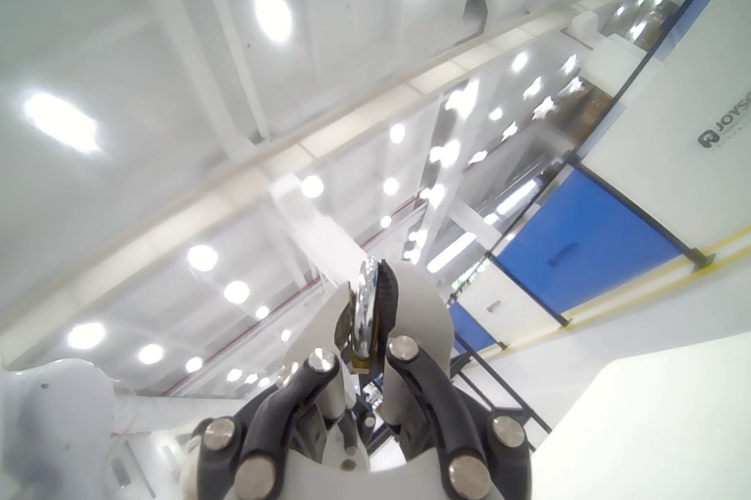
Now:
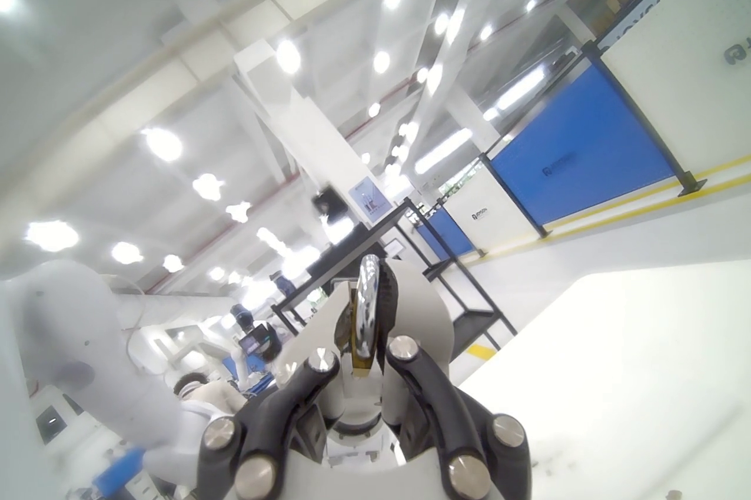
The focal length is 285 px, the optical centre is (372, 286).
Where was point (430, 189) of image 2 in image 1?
[443, 285]
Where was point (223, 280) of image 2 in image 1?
[240, 381]
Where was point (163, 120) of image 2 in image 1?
[202, 237]
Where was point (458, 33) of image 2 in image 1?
[455, 158]
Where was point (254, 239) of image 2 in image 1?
[274, 339]
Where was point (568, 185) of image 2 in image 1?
[578, 274]
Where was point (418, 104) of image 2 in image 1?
[425, 215]
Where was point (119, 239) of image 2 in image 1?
[146, 340]
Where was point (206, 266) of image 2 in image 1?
[224, 367]
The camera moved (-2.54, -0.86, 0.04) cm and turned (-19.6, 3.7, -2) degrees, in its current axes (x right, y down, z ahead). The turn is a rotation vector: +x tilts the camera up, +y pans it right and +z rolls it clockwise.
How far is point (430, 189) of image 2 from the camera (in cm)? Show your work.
Same point in image 1: (443, 285)
Lens distortion: small
Corrected for the turn = (443, 285) rotated by (19.6, -3.7, 2) degrees = (429, 187)
Disparity in y = 187 - 189 = -2 px, too small to triangulate
Depth ≈ 620.5 cm
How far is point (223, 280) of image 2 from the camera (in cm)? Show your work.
Same point in image 1: (240, 381)
Lens distortion: small
Corrected for the turn = (240, 381) rotated by (19.6, -3.7, 2) degrees = (223, 277)
Disparity in y = 277 - 280 = -3 px, too small to triangulate
Depth ≈ 593.9 cm
